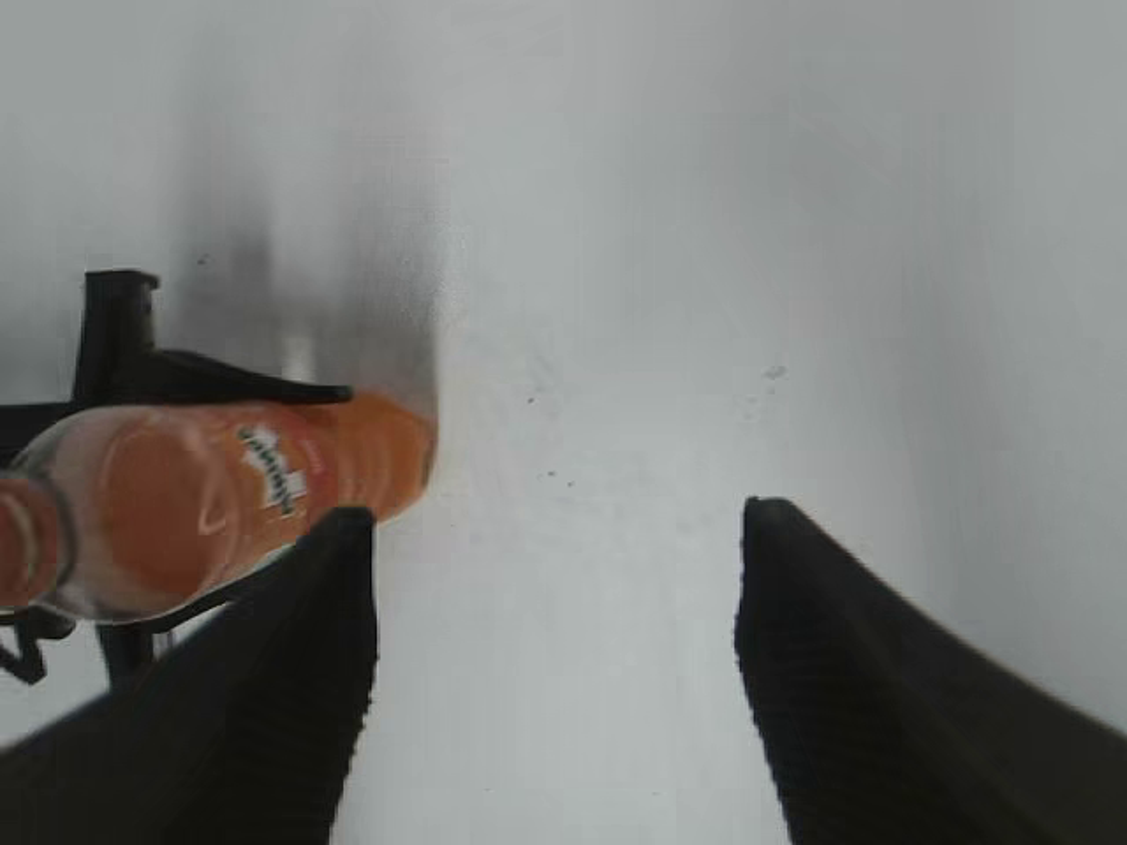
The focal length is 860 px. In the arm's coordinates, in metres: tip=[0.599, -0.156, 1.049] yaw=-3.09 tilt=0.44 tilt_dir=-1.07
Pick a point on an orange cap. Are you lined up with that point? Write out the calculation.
Orange cap: pixel (29, 511)
Where the gripper would land: (669, 428)
Error right in the picture ≈ -0.130 m
Error up in the picture ≈ -0.003 m
Picture right, in the arm's axes = (cos(yaw), sin(yaw)) = (cos(-3.09), sin(-3.09)) = (-0.999, -0.052)
Picture up, in the arm's axes = (-sin(yaw), cos(yaw)) = (0.052, -0.999)
Move = error right × picture right + error up × picture up = -0.130 × (-0.999, -0.052) + (-0.003) × (0.052, -0.999) = (0.130, 0.010) m
Target = tip + move = (0.599, -0.156) + (0.130, 0.010) = (0.729, -0.146) m
Length of the move = √(0.130² + 0.010²) = 0.130 m
Lined up (within 0.02 m)? 0.130 ≥ 0.02, so no
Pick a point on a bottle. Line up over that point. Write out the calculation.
Bottle: pixel (138, 509)
Where the gripper would land: (669, 428)
Error right in the picture ≈ -0.122 m
Error up in the picture ≈ -0.008 m
Picture right, in the arm's axes = (cos(yaw), sin(yaw)) = (cos(-3.09), sin(-3.09)) = (-0.999, -0.052)
Picture up, in the arm's axes = (-sin(yaw), cos(yaw)) = (0.052, -0.999)
Move = error right × picture right + error up × picture up = -0.122 × (-0.999, -0.052) + (-0.008) × (0.052, -0.999) = (0.121, 0.014) m
Target = tip + move = (0.599, -0.156) + (0.121, 0.014) = (0.720, -0.142) m
Length of the move = √(0.121² + 0.014²) = 0.122 m
Lined up already (within 0.02 m)? 0.122 ≥ 0.02, so no
